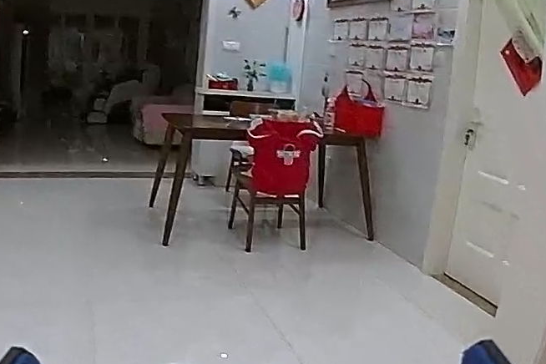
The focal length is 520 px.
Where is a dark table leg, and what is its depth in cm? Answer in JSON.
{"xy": [186, 139], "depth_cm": 323.8}
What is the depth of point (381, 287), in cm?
281.9
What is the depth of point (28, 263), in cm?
269.3
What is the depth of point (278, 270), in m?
2.96
